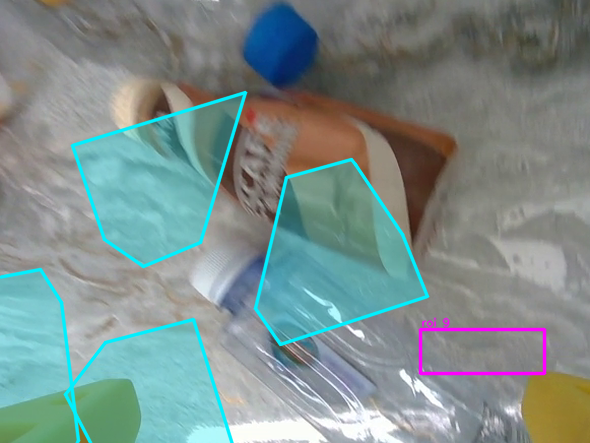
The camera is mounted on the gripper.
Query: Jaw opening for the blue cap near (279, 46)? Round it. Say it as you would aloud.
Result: Three centimetres.
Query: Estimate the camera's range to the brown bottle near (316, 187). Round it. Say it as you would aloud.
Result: Fourteen centimetres.
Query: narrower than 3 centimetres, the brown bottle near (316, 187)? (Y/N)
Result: N.
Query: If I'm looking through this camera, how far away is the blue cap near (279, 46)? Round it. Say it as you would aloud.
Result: Sixteen centimetres.
